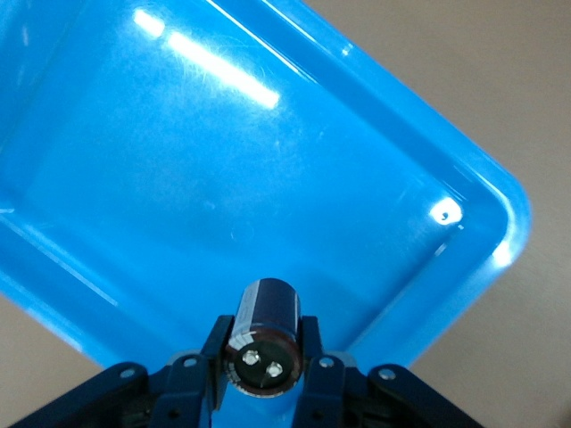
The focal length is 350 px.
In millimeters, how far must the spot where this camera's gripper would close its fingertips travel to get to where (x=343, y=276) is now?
96

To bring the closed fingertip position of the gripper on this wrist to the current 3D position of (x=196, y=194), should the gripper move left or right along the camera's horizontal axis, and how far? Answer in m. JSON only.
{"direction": "left", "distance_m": 0.053}

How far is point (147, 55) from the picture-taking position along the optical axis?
0.735 feet

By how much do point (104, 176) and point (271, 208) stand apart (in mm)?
120

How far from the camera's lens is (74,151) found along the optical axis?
240 mm

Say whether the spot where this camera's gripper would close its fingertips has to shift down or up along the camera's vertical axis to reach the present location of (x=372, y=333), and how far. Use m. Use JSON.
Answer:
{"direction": "down", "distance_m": 0.020}

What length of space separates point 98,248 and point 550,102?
0.320 m

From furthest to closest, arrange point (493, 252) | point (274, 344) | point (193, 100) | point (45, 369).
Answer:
point (45, 369), point (193, 100), point (493, 252), point (274, 344)

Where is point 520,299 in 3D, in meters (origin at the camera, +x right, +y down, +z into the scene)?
(0.162, 0.057, 0.240)

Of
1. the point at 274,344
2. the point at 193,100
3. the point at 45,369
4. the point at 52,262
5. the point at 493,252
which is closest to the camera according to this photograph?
the point at 274,344

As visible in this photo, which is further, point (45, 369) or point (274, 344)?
point (45, 369)

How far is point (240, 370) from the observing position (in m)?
0.134

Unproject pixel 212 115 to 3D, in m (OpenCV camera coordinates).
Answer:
(-0.050, -0.068, 0.229)

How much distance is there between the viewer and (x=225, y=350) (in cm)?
13.5

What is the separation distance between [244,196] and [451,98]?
0.149 metres

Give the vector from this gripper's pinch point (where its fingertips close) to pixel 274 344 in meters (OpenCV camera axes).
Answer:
(0.005, -0.014, -0.032)

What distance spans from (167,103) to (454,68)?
7.31 inches

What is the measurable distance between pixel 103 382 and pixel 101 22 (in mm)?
222

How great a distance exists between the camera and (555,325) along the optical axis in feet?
0.792

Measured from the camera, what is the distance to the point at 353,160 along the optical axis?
8.96 inches

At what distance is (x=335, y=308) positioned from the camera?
25.0 centimetres

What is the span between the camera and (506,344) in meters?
0.247

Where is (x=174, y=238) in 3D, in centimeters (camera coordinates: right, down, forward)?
(-8.2, 1.5, 24.8)

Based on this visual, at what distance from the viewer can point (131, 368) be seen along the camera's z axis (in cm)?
11.1

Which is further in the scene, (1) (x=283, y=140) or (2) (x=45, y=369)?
(2) (x=45, y=369)

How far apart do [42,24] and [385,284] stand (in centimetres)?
28.1
